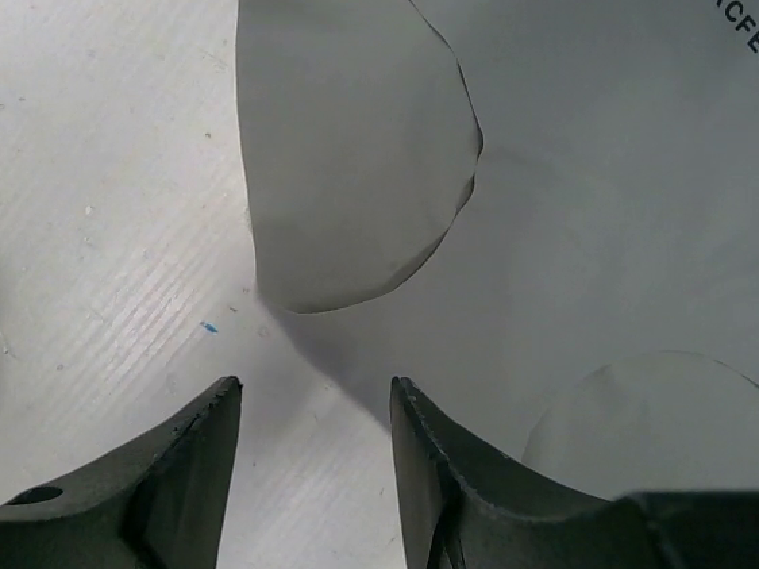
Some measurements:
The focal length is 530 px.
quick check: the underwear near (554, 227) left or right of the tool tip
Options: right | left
right
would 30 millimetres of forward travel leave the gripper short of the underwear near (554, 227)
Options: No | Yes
Yes
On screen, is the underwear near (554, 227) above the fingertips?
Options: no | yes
yes
